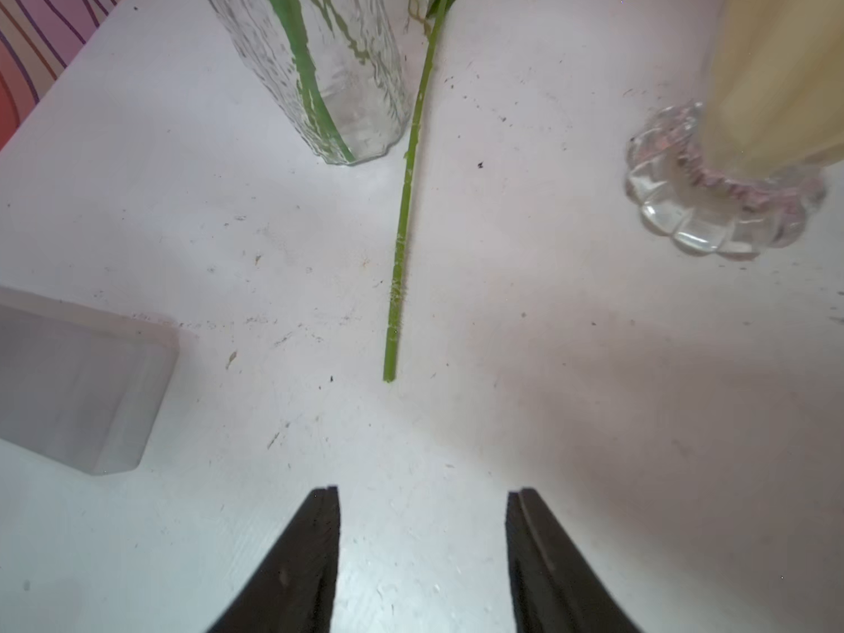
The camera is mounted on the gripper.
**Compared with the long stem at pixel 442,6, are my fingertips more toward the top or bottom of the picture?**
bottom

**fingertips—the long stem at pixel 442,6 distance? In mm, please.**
311 millimeters

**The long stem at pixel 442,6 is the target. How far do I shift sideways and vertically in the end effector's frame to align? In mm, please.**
right by 7 millimeters, up by 144 millimeters

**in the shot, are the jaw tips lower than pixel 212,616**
no

